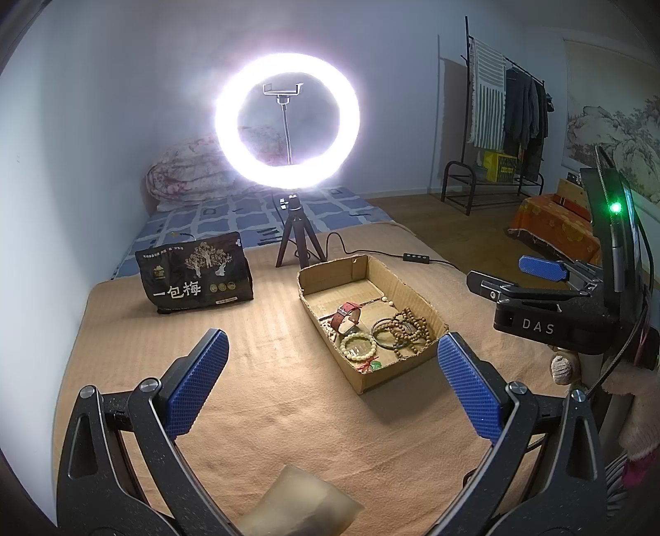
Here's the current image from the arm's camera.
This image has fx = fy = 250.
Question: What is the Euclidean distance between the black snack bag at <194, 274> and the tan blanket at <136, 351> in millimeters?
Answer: Roughly 203 mm.

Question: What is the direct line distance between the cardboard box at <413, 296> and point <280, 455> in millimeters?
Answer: Around 334 mm.

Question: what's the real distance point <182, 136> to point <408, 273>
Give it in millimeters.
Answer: Around 1473 mm.

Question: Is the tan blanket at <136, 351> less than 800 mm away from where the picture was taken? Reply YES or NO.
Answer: YES

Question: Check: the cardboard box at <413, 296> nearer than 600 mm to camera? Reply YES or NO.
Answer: YES

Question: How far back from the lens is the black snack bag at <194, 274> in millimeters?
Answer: Its depth is about 456 mm.

